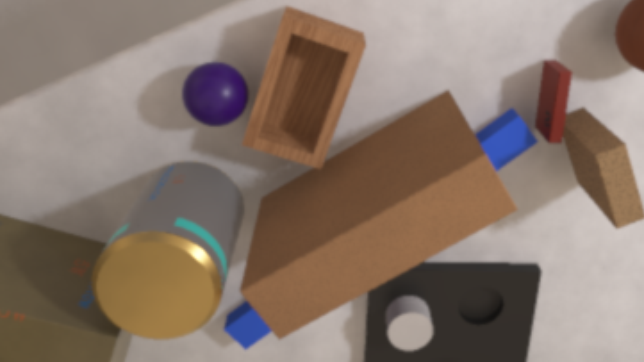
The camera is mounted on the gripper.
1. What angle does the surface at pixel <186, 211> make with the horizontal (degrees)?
90
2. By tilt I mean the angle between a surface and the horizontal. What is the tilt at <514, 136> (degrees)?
0
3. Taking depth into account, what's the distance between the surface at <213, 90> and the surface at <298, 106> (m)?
0.064
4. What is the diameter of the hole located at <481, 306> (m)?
0.036
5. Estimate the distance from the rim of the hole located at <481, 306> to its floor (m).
0.008
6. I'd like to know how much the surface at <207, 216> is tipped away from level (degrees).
90
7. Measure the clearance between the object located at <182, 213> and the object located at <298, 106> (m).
0.039
